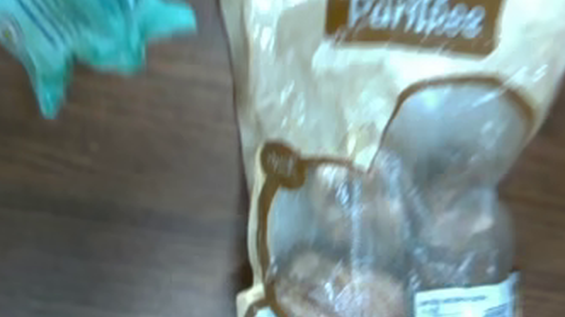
Q: Depth reading at the spot at [526, 159]? No need to be exact.
A: around 26 cm
Q: what's the real distance the spot at [109, 244] to the spot at [526, 159]
No need to be exact.
A: around 20 cm
Q: i need the depth for the spot at [412, 299]
No need to be exact.
A: around 23 cm
Q: Range to the spot at [349, 190]? No need to be exact.
A: around 22 cm
